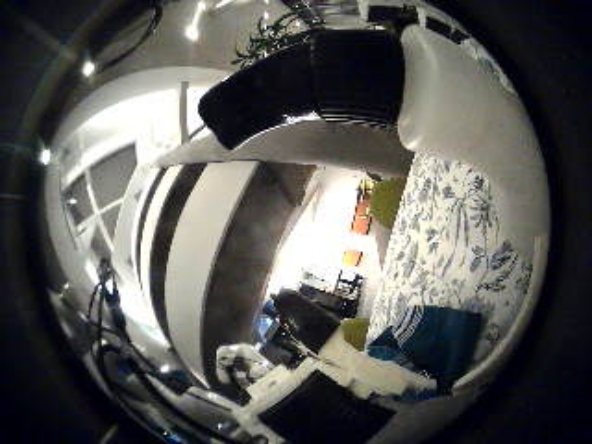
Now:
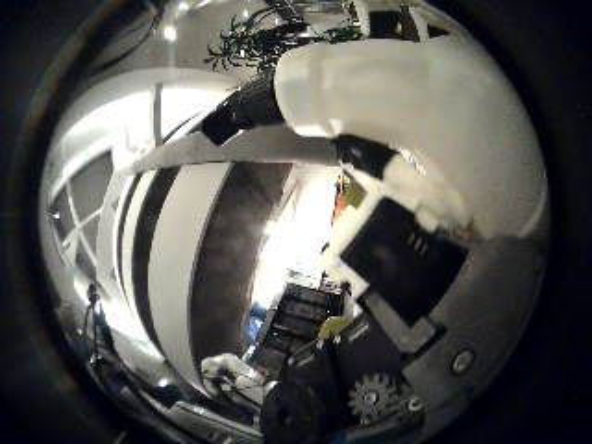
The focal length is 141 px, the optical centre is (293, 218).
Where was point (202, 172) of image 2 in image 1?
[229, 170]
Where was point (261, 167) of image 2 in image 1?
[286, 167]
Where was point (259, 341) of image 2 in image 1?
[268, 339]
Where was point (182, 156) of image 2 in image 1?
[207, 153]
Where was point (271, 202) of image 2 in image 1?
[292, 202]
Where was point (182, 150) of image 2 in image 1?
[207, 148]
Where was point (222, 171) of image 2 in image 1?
[249, 169]
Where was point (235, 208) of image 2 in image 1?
[259, 206]
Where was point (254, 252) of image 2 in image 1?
[273, 251]
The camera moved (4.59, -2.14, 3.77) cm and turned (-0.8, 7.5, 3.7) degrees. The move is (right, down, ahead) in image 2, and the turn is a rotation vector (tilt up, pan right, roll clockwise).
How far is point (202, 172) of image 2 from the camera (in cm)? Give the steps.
In image 1: (229, 170)
Lens distortion: too large to triangulate
Estimated depth ≈ 195.9 cm
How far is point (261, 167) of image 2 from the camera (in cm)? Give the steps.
In image 1: (286, 167)
Lens distortion: small
With the camera's turn undone = (286, 167) rotated by (0.8, -7.5, -3.7) degrees = (264, 165)
Parallax in x = 264 − 261 = 3 px, too small to triangulate
Estimated depth ≈ 243.0 cm
